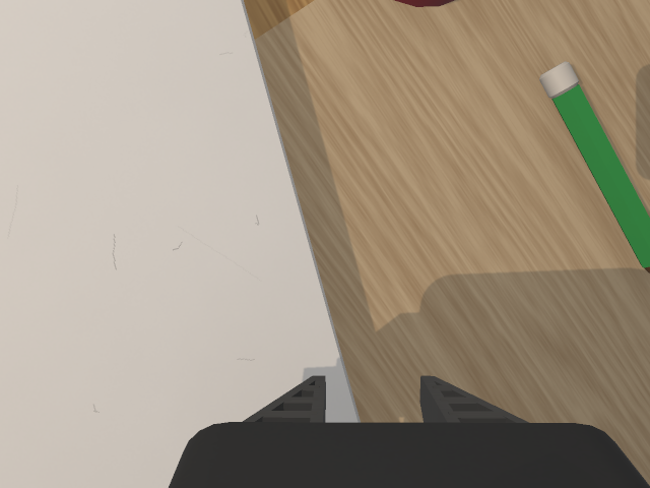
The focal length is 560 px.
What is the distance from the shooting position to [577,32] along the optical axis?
193 mm

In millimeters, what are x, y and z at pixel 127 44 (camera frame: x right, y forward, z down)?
(-54, 152, -54)

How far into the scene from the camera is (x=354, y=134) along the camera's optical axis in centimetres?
18.3

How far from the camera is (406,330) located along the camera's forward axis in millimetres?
186

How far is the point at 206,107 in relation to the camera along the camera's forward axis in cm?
15.6

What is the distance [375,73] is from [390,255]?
60 mm

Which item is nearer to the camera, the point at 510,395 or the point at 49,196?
the point at 49,196

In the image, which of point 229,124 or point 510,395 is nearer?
point 229,124

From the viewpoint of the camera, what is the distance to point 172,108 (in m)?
0.154

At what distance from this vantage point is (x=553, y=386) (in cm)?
19.3

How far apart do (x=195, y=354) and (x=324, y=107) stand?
8.7 centimetres

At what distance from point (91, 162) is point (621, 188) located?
165 millimetres

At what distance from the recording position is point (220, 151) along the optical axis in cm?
15.6

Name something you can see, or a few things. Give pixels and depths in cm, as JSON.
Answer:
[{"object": "pencil", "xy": [599, 158], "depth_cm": 18.5}, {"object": "box", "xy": [144, 242], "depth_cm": 15.4}]

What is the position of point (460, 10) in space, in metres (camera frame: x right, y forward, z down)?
(0.045, 0.187, -0.078)

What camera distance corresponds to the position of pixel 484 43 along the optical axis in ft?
0.618

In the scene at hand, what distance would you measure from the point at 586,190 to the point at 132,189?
5.88 inches
